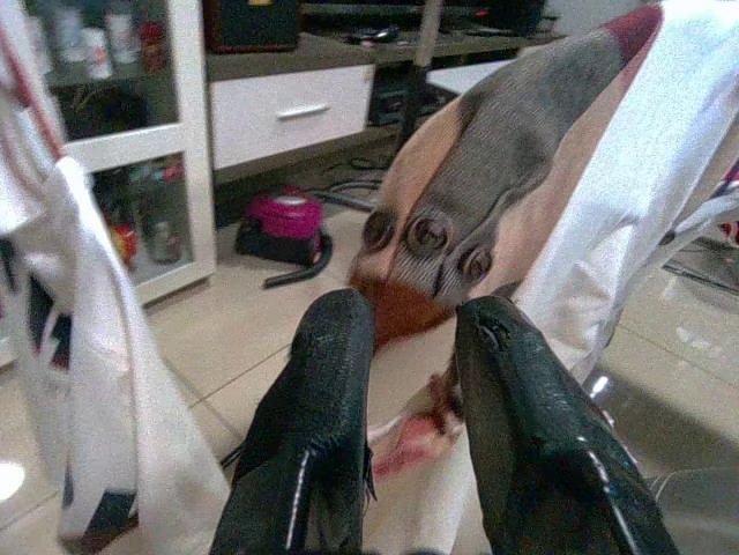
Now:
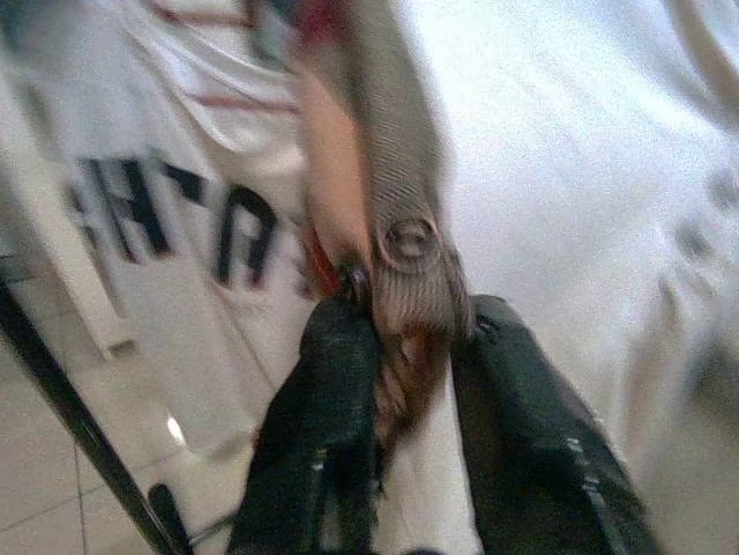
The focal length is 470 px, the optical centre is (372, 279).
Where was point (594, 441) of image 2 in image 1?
on the gripper
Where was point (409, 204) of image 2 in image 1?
moved
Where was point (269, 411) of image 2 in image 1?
on the gripper
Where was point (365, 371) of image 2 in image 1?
on the gripper
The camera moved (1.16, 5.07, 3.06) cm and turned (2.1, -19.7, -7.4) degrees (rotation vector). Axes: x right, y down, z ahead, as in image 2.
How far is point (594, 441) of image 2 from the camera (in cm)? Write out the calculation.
In image 1: it moves with the camera, so can't triangulate
Estimated depth: about 6.3 cm
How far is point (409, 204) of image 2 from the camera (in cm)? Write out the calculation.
In image 1: it moved, so can't triangulate
Estimated depth: about 8.6 cm
